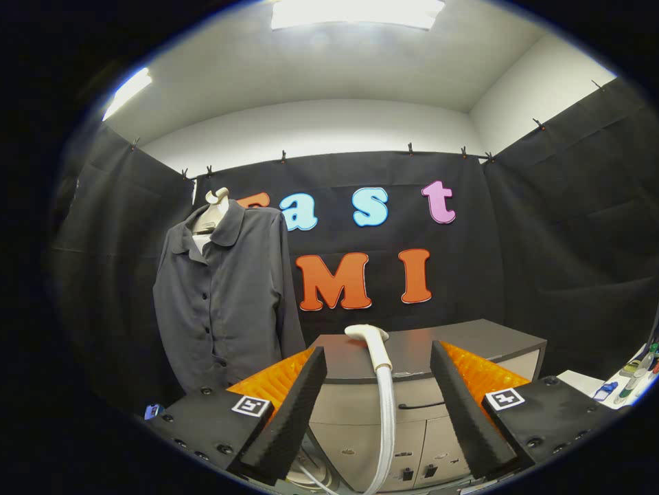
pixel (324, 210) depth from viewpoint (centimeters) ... 125.1
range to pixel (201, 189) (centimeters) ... 147.5
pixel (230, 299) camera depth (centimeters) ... 50.5
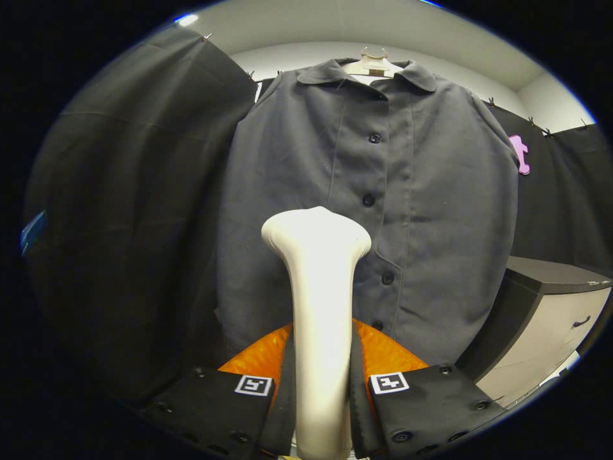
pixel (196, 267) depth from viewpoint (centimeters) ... 87.9
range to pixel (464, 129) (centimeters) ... 22.1
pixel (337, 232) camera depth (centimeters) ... 15.2
